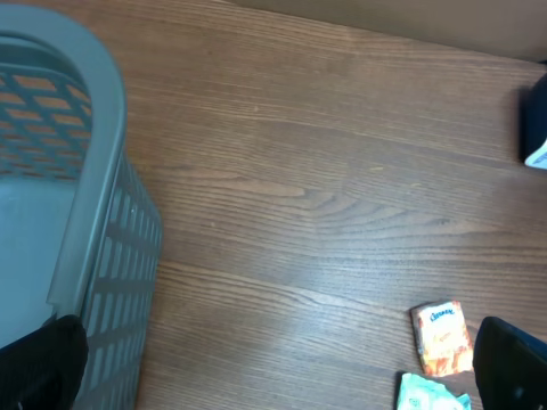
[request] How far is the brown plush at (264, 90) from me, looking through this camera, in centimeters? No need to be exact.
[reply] No brown plush in this image.
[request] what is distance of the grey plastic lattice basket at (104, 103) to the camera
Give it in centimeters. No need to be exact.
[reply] 18
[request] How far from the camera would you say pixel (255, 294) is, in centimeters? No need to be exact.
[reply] 44
